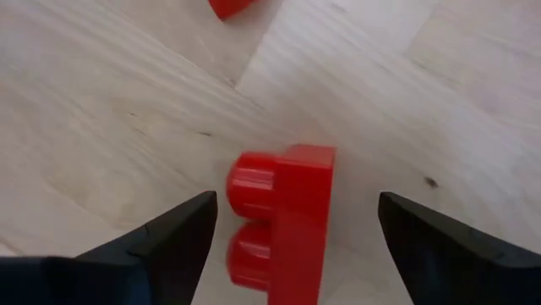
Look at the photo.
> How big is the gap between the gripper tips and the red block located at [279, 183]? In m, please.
0.023
